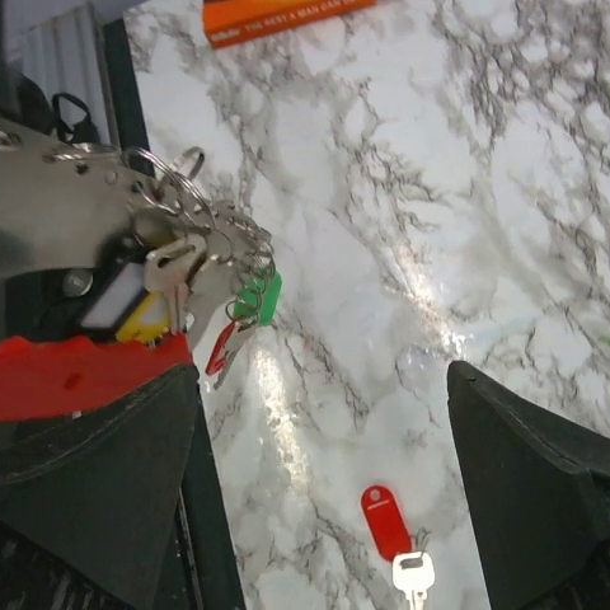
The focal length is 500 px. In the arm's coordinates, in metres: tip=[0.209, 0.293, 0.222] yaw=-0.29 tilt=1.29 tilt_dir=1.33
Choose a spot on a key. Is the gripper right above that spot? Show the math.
Key: pixel (414, 572)
Where the gripper would land: (389, 457)
Gap right in the image ≈ 0.012 m
Gap up in the image ≈ -0.069 m
Image right, in the arm's axes = (cos(yaw), sin(yaw)) = (cos(-0.29), sin(-0.29)) = (0.958, -0.286)
Image up, in the arm's axes = (-sin(yaw), cos(yaw)) = (0.286, 0.958)
Move = gap right × image right + gap up × image up = 0.012 × (0.958, -0.286) + (-0.069) × (0.286, 0.958) = (-0.008, -0.070) m
Target = tip + move = (0.209, 0.293) + (-0.008, -0.070) = (0.201, 0.223) m
Distance to move = √((-0.008)² + (-0.070)²) = 0.070 m
Lined up (within 0.02 m)? 0.070 ≥ 0.02, so no
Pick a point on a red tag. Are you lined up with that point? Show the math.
Red tag: pixel (380, 508)
Where the gripper would land: (389, 457)
Gap right in the image ≈ -0.006 m
Gap up in the image ≈ -0.032 m
Image right, in the arm's axes = (cos(yaw), sin(yaw)) = (cos(-0.29), sin(-0.29)) = (0.958, -0.286)
Image up, in the arm's axes = (-sin(yaw), cos(yaw)) = (0.286, 0.958)
Move = gap right × image right + gap up × image up = -0.006 × (0.958, -0.286) + (-0.032) × (0.286, 0.958) = (-0.015, -0.029) m
Target = tip + move = (0.209, 0.293) + (-0.015, -0.029) = (0.194, 0.264) m
Distance to move = √((-0.015)² + (-0.029)²) = 0.033 m
Lined up (within 0.02 m)? 0.033 ≥ 0.02, so no
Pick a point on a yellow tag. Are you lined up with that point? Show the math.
Yellow tag: pixel (146, 324)
Where the gripper would land: (389, 457)
Gap right in the image ≈ -0.066 m
Gap up in the image ≈ 0.025 m
Image right, in the arm's axes = (cos(yaw), sin(yaw)) = (cos(-0.29), sin(-0.29)) = (0.958, -0.286)
Image up, in the arm's axes = (-sin(yaw), cos(yaw)) = (0.286, 0.958)
Move = gap right × image right + gap up × image up = -0.066 × (0.958, -0.286) + 0.025 × (0.286, 0.958) = (-0.056, 0.043) m
Target = tip + move = (0.209, 0.293) + (-0.056, 0.043) = (0.153, 0.336) m
Distance to move = √((-0.056)² + 0.043²) = 0.071 m
Lined up (within 0.02 m)? 0.071 ≥ 0.02, so no
